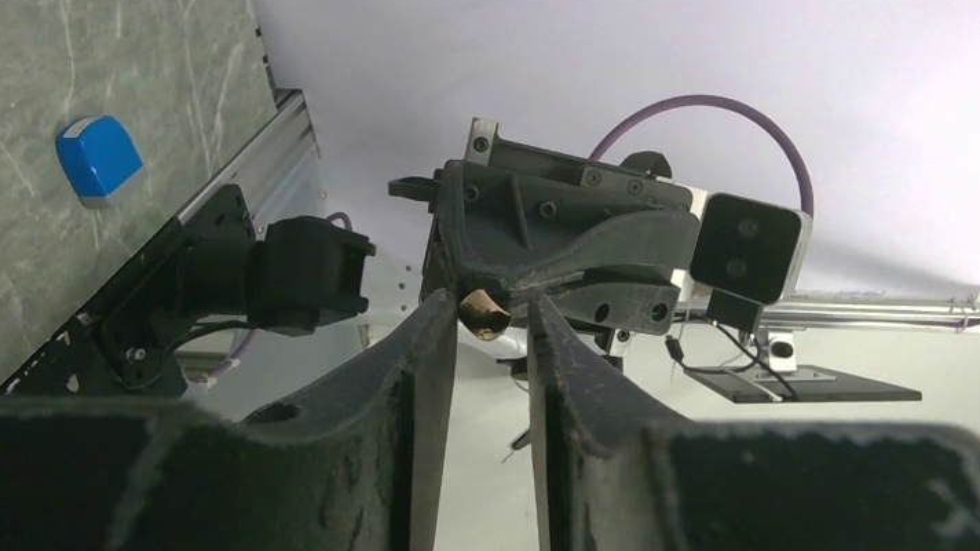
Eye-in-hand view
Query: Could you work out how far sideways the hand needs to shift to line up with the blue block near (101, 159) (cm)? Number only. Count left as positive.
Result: 26.1
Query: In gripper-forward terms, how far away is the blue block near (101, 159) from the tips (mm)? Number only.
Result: 188
